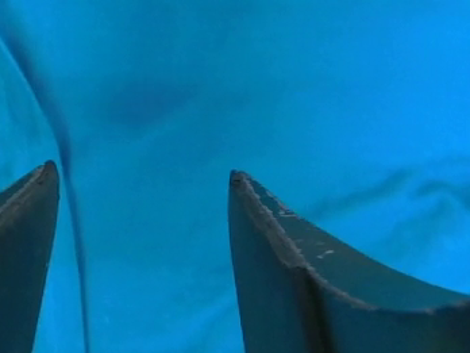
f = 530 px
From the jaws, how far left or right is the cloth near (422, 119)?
Right 0.132 metres
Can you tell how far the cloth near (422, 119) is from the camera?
0.258 metres
